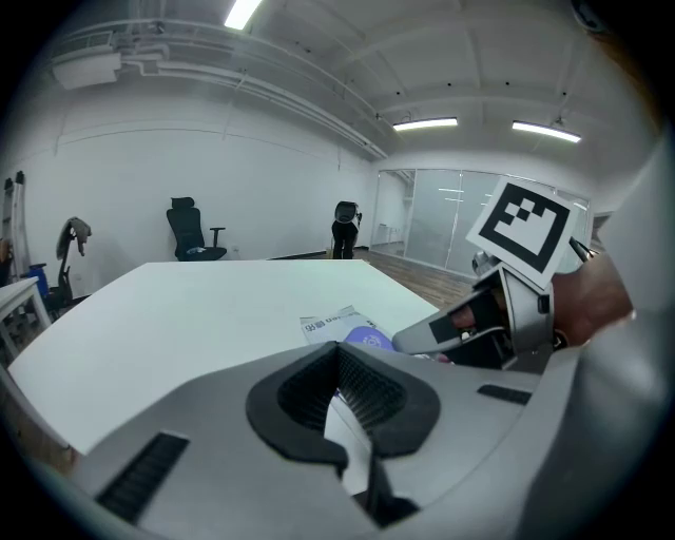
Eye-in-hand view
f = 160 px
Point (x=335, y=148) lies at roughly 3090 millimetres from the camera.
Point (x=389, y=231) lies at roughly 4221 millimetres from the camera.
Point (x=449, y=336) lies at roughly 111 millimetres from the camera.
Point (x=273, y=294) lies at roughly 344 millimetres from the camera.
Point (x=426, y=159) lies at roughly 3117 millimetres from the camera.
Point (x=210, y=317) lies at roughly 235 millimetres from the camera.
